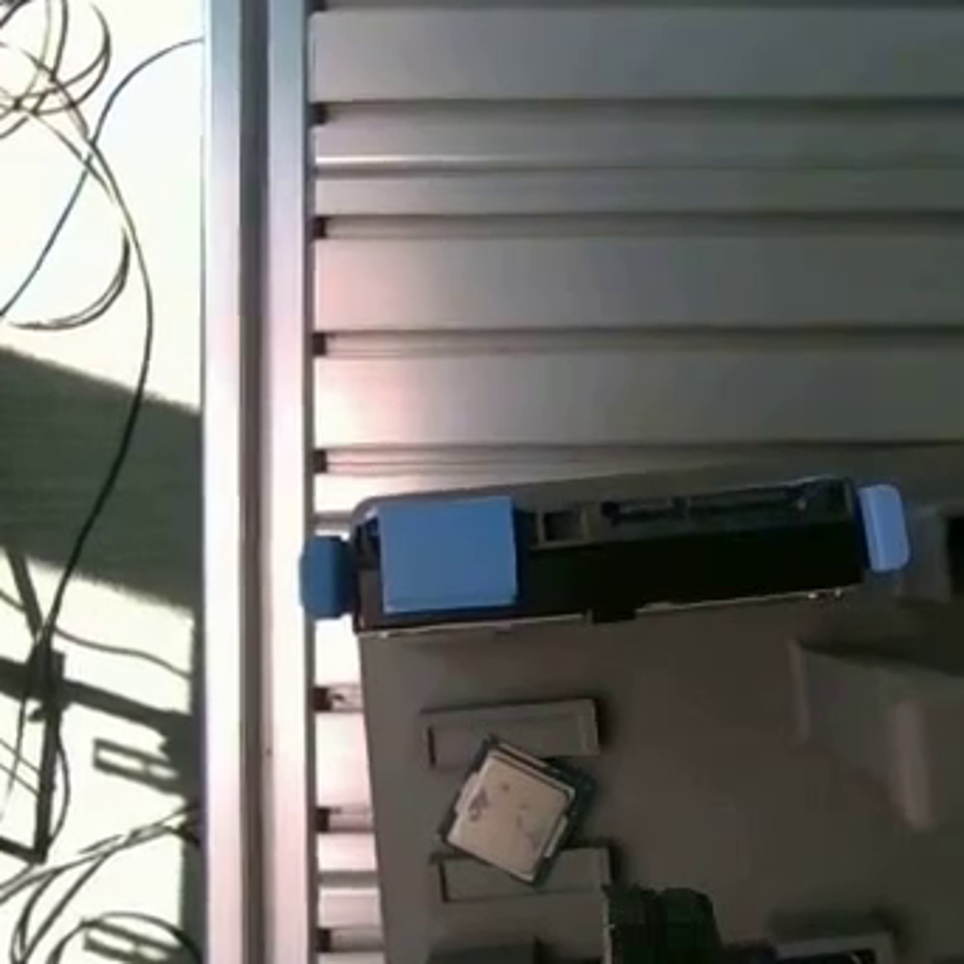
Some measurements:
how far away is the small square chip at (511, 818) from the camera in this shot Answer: 13.8 inches
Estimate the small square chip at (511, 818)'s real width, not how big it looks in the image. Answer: 1.4 inches
